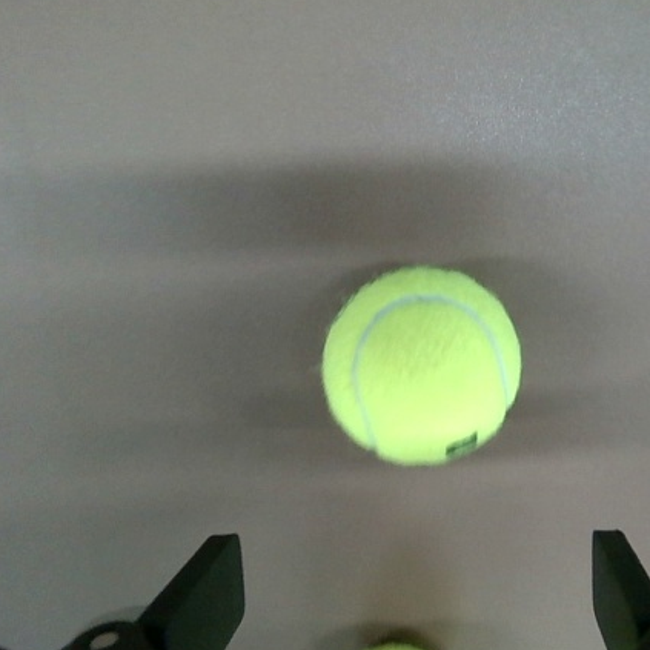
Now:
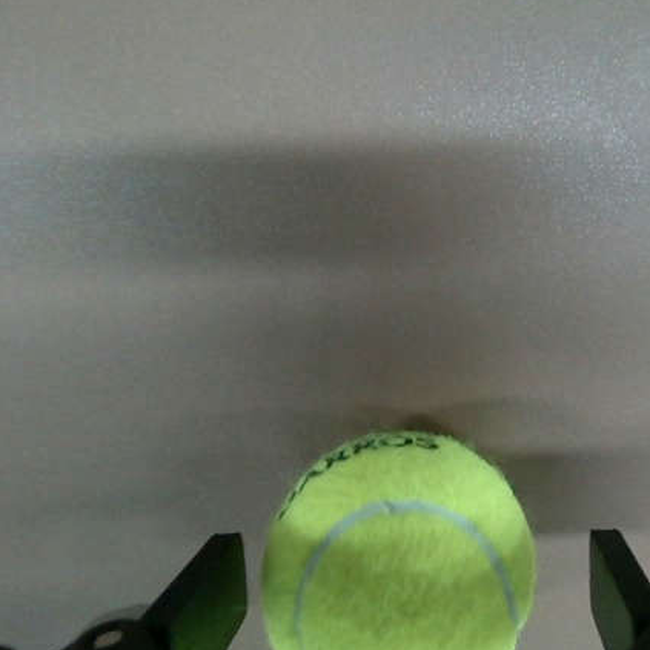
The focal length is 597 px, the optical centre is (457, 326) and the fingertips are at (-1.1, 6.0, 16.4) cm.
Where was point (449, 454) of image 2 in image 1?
[459, 275]
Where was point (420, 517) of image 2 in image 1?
[440, 304]
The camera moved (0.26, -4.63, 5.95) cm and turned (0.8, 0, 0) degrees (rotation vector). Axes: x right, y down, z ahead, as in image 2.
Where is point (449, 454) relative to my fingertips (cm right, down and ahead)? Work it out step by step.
In image 1: (459, 275)
Lens distortion: small
Corrected for the turn = (459, 275) rotated by (-0.8, 0, 0) degrees = (459, 283)
Shift in y = 283 - 454 = -171 px
Pixels from centre = 283 - 326 = -43 px
Depth = (focal length * move down - pixels from centre * move ahead) / shift = (597 * (-4.63) - (-43) * 5.95) / (-171) = (-2764.11 - (-255.85)) / (-171) = -2508.26 / (-171) = 14.7 cm
Right of the camera = (x - centre x) * depth / focal length = (449 - 457) * 14.7 / 597 = -0.2 cm
Down from the camera = (y - centre y) * depth / focal length = (454 - 326) * 14.7 / 597 = 3.2 cm
Offset = (right, down, depth) - fingertips = (-0.2, 3.2, 14.7) - (-1.1, 6.0, 16.4) = (0.9, -2.8, -1.7) cm
Between the fingers? no
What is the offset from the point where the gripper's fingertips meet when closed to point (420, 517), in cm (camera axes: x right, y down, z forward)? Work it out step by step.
In image 1: (440, 304)
Lens distortion: small
Corrected for the turn = (440, 304) rotated by (-0.8, 0, 0) degrees = (440, 312)
Shift in y = 312 - 517 = -205 px
Pixels from centre = 312 - 326 = -14 px
Depth = (focal length * move down - pixels from centre * move ahead) / shift = (597 * (-4.63) - (-14) * 5.95) / (-205) = (-2764.11 - (-83.3)) / (-205) = -2680.81 / (-205) = 13.1 cm
Right of the camera = (x - centre x) * depth / focal length = (420 - 457) * 13.1 / 597 = -0.8 cm
Down from the camera = (y - centre y) * depth / focal length = (517 - 326) * 13.1 / 597 = 4.2 cm
Offset = (right, down, depth) - fingertips = (-0.8, 4.2, 13.1) - (-1.1, 6.0, 16.4) = (0.3, -1.8, -3.3) cm
Between the fingers? no
